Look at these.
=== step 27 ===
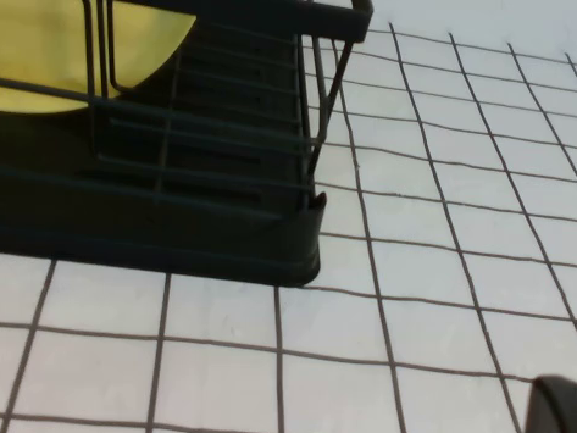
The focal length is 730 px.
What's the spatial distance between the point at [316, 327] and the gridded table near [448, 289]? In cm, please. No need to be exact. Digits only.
8
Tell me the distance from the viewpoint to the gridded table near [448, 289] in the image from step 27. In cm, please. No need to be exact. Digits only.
39
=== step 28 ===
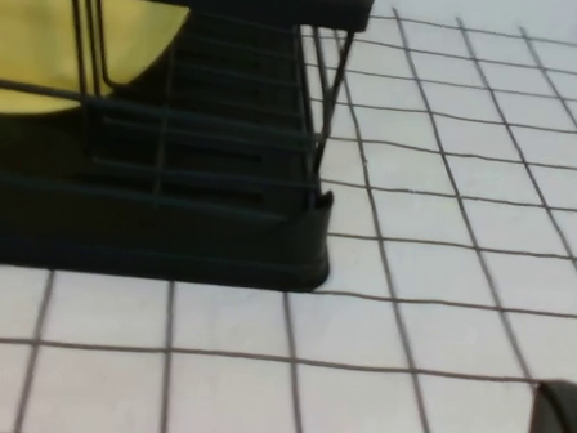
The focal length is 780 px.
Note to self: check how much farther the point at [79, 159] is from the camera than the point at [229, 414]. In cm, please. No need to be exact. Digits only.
6
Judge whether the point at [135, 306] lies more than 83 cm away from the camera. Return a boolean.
False
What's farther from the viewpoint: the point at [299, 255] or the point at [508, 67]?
point at [508, 67]
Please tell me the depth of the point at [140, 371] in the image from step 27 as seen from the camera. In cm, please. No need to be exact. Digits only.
31
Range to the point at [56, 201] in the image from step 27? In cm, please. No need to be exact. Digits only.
34
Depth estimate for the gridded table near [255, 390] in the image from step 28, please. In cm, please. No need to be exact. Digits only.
32
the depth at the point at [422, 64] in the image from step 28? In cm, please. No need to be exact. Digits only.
54
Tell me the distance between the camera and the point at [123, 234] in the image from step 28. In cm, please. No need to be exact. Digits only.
35
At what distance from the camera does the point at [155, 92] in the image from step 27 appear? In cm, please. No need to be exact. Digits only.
43
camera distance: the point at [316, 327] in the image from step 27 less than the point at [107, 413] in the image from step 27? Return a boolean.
False
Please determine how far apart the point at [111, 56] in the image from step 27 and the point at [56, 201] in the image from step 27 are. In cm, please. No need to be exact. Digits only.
8
